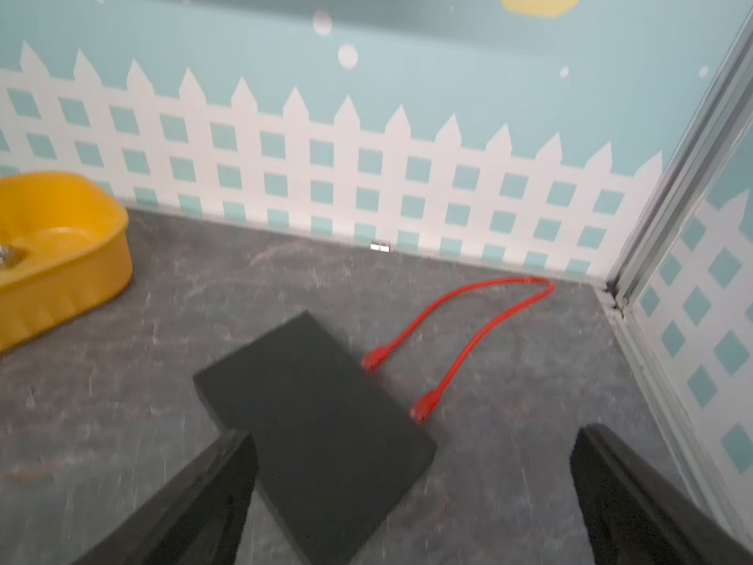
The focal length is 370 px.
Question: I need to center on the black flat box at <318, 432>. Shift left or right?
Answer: left

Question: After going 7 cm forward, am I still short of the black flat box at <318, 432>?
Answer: yep

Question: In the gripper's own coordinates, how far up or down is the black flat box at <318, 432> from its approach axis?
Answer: down by 13.0 cm

